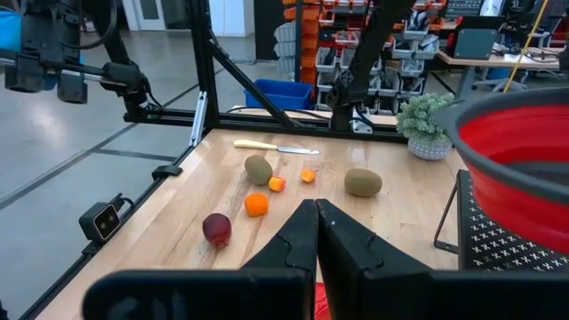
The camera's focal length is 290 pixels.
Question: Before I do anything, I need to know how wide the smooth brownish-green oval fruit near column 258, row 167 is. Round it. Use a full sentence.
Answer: The breadth of the smooth brownish-green oval fruit near column 258, row 167 is about 6 centimetres.

